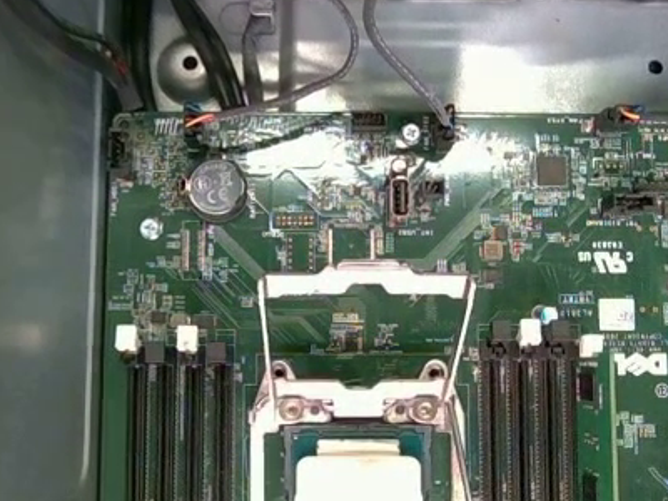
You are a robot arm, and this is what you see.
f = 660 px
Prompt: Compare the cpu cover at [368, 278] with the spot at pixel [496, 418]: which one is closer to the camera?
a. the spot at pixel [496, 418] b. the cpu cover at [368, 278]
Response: b

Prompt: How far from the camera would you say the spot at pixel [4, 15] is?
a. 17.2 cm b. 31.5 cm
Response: a

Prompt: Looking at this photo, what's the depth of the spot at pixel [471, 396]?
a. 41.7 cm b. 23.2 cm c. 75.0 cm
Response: b

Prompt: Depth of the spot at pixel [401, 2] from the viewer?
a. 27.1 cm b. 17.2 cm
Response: a

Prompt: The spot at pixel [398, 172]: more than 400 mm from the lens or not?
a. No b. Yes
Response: a

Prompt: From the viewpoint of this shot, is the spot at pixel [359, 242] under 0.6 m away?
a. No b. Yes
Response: b

